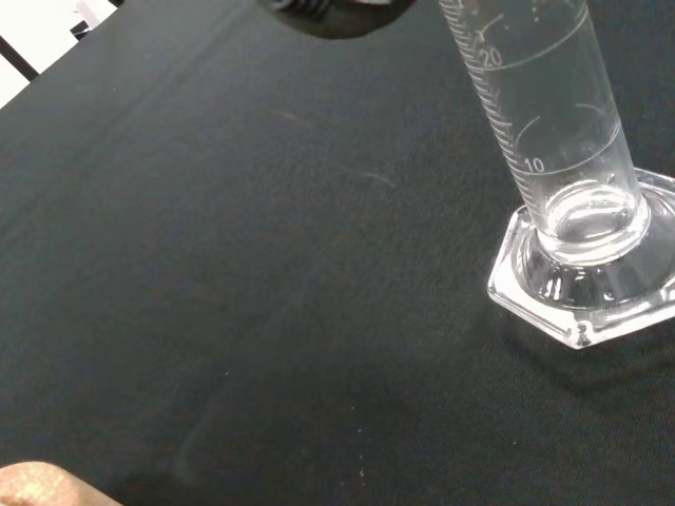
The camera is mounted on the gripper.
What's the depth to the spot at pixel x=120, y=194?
364 mm.
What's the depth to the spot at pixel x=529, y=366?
175 mm.
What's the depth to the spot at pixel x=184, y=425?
218 mm.
